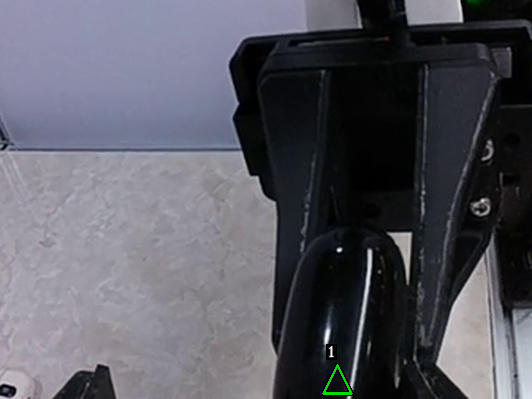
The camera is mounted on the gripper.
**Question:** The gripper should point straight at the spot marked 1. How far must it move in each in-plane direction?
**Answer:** Right 1.4 centimetres, up 0.8 centimetres

